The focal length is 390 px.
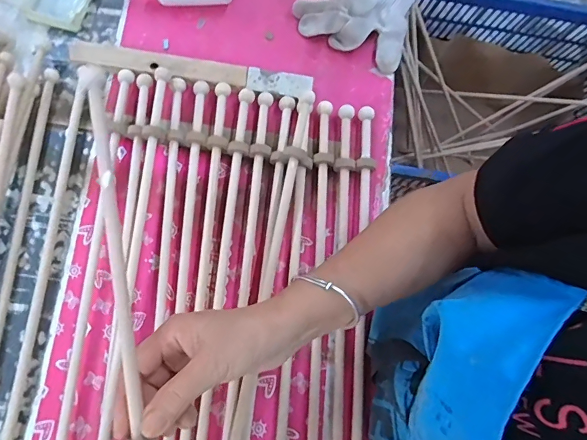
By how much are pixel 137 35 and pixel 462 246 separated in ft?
1.475

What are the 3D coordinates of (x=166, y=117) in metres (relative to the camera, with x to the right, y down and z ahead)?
(-0.156, -0.125, 0.459)

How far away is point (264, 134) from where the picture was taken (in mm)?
463

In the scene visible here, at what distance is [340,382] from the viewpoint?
43.1cm

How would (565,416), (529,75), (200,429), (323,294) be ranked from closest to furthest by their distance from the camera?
(565,416), (323,294), (200,429), (529,75)

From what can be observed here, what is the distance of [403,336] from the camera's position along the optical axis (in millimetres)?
419

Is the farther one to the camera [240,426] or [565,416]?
[240,426]

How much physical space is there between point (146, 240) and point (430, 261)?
29.0 centimetres

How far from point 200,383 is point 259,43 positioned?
40.9 cm

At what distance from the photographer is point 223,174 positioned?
0.454 metres

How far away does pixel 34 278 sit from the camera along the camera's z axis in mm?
399

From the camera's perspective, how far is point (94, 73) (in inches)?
11.13

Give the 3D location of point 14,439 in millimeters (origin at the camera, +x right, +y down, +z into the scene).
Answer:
(-274, 215, 366)

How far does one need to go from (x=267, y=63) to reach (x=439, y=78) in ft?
2.287

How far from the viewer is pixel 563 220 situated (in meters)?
0.245

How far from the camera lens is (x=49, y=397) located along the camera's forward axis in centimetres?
38.0

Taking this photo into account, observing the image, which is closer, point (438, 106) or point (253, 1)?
point (253, 1)

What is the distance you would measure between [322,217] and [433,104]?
31.83 inches

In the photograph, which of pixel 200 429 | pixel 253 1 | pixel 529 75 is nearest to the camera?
pixel 200 429

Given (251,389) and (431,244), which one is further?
(251,389)

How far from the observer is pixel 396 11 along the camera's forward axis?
0.525 meters

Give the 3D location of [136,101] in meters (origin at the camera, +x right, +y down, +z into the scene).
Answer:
(-0.191, -0.144, 0.454)

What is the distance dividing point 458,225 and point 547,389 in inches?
6.33
